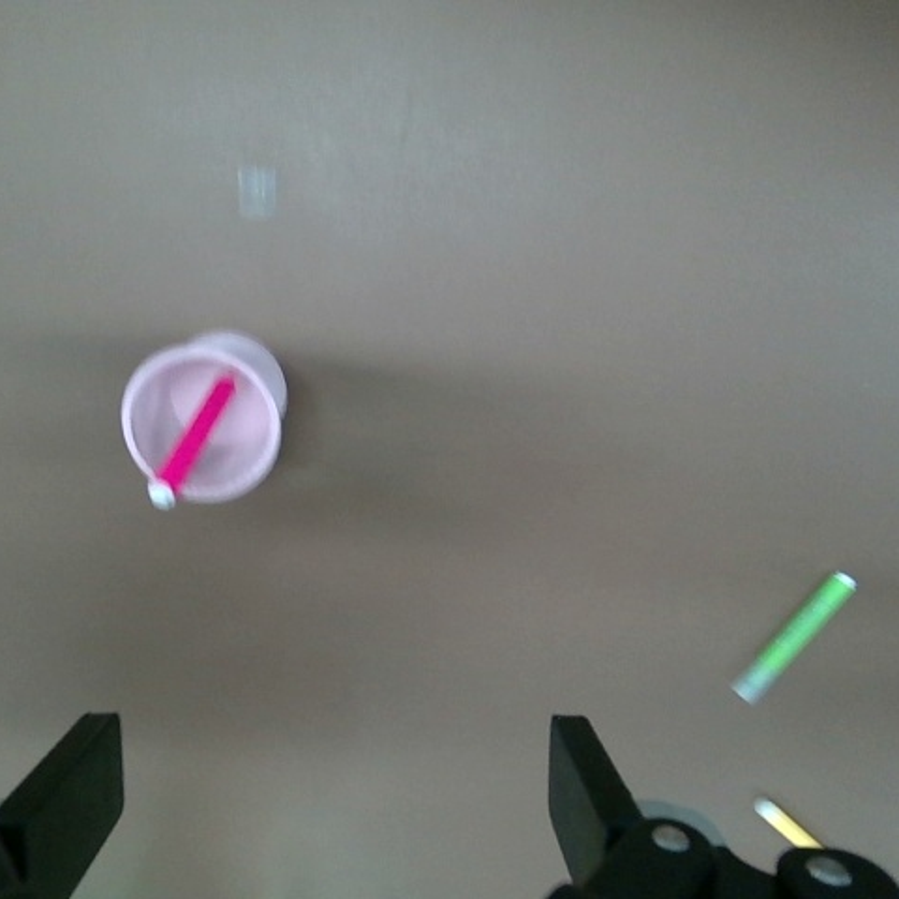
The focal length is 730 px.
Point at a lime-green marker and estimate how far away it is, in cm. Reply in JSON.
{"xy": [838, 589], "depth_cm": 57.9}
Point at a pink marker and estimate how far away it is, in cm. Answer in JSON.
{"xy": [167, 482], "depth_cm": 42.0}
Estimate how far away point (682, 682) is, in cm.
60.9
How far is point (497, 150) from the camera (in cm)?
47.8
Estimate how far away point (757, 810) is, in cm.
65.2
